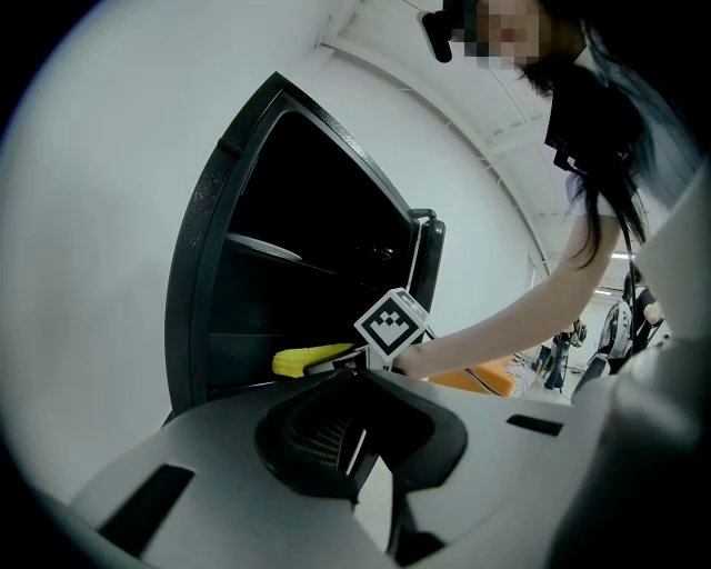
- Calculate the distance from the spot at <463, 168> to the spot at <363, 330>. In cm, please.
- 201.3 centimeters
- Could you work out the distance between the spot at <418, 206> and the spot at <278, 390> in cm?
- 132.9 centimeters
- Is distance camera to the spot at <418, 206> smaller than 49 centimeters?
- No
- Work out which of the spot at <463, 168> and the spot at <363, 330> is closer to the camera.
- The spot at <363, 330>
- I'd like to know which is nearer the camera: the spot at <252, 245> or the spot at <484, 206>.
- The spot at <252, 245>
